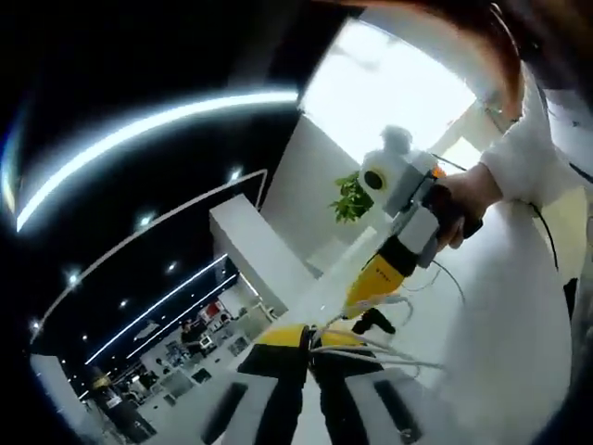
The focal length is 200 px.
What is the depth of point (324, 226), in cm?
322.5
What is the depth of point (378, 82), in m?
1.653
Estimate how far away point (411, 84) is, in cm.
143.4
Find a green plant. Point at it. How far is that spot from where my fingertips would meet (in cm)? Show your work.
Where the fingertips would meet: pixel (302, 309), depth ~ 12.4 cm
Green plant: pixel (353, 197), depth ~ 91.5 cm
Forward = object depth - fingertip depth = 91.5 - 12.4 = 79.1 cm
Right of the fingertips ~ 23.1 cm
Down from the fingertips ~ -22.5 cm
Total distance = sqrt(forward**2 + right**2 + down**2) = sqrt(79.1**2 + 23.1**2 + (-22.5)**2) = 85.4 cm
